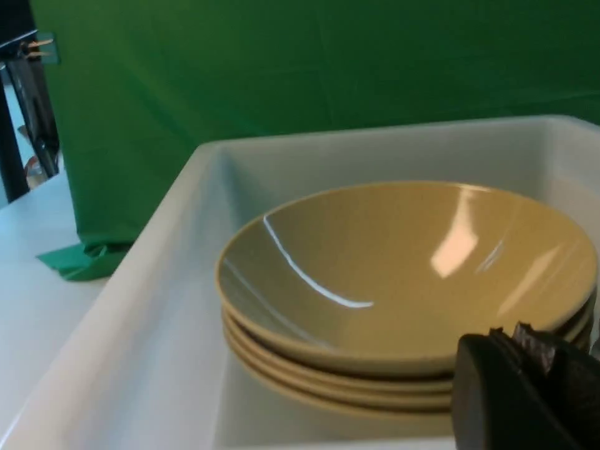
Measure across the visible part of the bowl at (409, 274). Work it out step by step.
Actual size ≈ 20.5 cm
Edge pixels: (216, 280), (595, 280)
Apparent size = 595 − 216 = 379 px
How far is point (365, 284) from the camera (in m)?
0.416
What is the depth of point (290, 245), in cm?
41.1
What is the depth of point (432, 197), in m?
0.440
